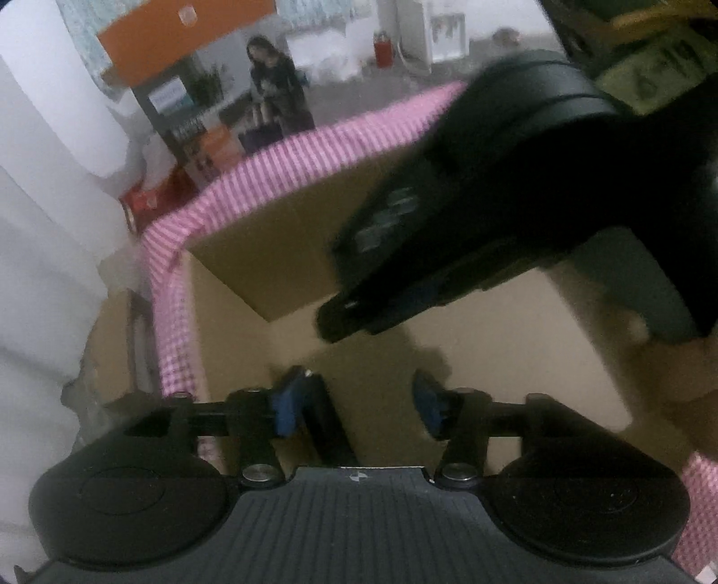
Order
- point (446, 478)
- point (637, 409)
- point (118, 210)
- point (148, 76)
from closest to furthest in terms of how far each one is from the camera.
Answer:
point (446, 478), point (637, 409), point (148, 76), point (118, 210)

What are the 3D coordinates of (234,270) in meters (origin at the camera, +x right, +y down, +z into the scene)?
(-0.074, -0.014, 0.187)

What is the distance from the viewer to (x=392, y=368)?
0.22 m

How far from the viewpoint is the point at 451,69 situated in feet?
3.91

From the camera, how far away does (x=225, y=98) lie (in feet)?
2.42

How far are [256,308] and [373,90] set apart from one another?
1.27 meters

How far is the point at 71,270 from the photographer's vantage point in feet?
2.58

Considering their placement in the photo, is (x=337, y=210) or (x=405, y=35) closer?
(x=337, y=210)

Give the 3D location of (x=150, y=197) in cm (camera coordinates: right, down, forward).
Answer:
(-69.3, -32.0, 92.4)

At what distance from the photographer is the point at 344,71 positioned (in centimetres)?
124.2

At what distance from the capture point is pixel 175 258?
0.28 metres

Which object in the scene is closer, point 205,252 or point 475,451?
point 475,451

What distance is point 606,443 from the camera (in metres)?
0.06

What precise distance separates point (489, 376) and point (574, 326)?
0.08 metres

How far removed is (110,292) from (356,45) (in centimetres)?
146.7

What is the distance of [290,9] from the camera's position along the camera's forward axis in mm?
1010

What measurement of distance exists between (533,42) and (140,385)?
2.26m

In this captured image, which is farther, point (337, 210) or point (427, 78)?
point (427, 78)

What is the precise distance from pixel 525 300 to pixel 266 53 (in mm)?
871

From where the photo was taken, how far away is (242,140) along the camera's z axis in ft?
2.85

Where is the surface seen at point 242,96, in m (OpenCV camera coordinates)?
(-0.320, -0.538, 0.762)

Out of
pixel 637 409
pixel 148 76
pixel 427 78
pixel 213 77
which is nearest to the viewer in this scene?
pixel 637 409

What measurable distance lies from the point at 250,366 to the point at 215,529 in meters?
0.15
